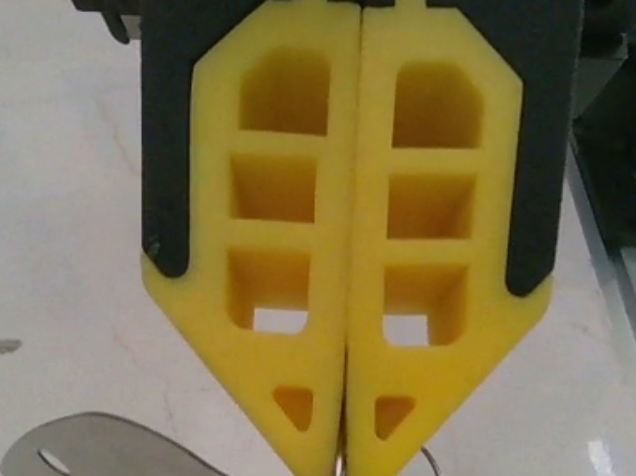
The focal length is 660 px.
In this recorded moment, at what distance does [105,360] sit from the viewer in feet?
1.130

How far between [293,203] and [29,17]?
0.633 metres

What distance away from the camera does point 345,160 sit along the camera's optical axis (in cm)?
7.8

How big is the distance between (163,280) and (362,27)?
0.038m

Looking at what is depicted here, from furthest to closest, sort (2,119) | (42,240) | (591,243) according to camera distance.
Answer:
(2,119) → (42,240) → (591,243)

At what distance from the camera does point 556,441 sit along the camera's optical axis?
0.965 feet

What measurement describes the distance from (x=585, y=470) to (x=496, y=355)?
24.4 centimetres

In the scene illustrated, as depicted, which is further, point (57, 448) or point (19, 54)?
point (19, 54)

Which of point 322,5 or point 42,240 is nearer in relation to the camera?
point 322,5

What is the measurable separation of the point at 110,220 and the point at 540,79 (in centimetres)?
37.8

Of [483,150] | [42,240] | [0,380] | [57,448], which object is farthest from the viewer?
[42,240]

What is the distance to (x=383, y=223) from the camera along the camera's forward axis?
7.8 cm

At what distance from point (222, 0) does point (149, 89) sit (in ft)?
0.044

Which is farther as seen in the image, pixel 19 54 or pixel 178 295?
pixel 19 54

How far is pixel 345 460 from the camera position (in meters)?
0.082

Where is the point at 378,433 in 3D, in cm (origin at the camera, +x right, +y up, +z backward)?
(0.8, -2.5, -8.2)

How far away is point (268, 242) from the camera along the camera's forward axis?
0.079 meters

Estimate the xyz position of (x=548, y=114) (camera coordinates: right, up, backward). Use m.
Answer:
(0.027, 0.014, -0.077)

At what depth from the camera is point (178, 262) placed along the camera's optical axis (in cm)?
7.9

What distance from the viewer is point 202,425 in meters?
0.313

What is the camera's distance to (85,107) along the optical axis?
1.677 ft

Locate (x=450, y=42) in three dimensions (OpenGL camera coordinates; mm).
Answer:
(15, 23, -77)
